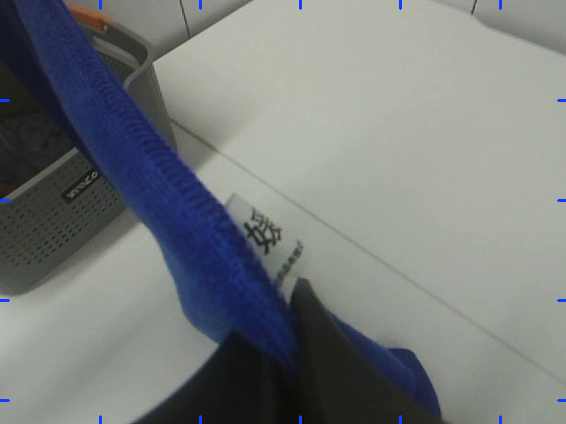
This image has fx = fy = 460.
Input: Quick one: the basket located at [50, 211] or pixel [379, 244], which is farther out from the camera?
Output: Pixel [379, 244]
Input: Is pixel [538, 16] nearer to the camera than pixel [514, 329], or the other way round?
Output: Pixel [514, 329]
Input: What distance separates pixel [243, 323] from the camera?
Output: About 3.6 inches
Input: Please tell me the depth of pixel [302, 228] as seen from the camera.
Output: About 25.3 inches
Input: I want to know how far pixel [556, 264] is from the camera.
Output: About 22.9 inches
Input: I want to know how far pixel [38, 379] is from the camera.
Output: About 21.8 inches
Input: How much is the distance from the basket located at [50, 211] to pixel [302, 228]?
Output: About 12.4 inches
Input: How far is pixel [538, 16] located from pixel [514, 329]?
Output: About 21.7 inches
